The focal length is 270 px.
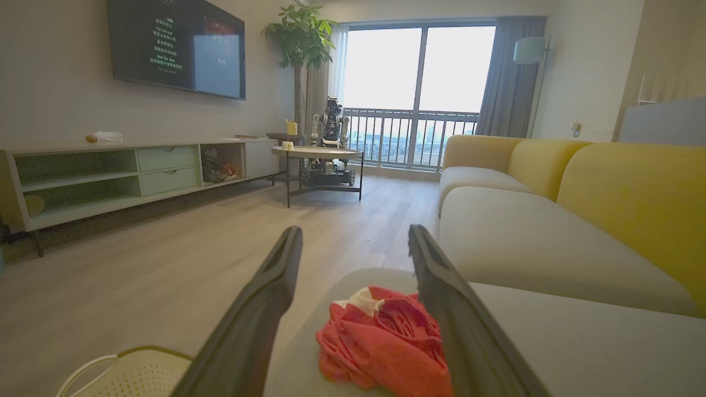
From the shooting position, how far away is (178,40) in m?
1.956

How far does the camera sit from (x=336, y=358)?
0.317 metres

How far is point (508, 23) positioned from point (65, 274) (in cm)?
452.5

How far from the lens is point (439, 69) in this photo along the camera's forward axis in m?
3.714

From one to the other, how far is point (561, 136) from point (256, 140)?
2751mm

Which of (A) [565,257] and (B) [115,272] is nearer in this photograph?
(A) [565,257]

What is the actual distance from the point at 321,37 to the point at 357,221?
2489 mm

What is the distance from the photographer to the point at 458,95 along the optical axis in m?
3.719

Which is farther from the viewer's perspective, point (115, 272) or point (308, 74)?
point (308, 74)

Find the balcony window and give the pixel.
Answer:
(381,72)

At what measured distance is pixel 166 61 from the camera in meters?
1.904

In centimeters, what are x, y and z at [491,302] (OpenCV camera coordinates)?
(23.6, 15.8, 45.7)

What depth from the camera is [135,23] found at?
65.23 inches

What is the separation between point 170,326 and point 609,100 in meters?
2.620

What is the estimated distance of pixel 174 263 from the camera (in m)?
1.287

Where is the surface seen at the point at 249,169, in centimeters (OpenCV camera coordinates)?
(-98.4, -39.0, 254.4)

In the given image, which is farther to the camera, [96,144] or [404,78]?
[404,78]

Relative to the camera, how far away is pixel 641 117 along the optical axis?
53.45 inches
